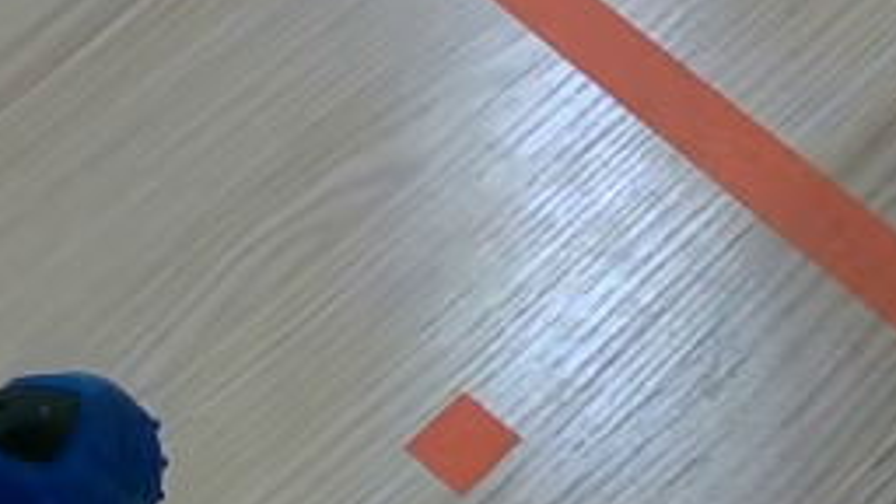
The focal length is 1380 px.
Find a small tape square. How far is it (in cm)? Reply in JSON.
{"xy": [463, 442], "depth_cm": 32.4}
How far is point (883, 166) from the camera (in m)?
0.338
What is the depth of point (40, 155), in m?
0.374
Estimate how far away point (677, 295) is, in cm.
33.2
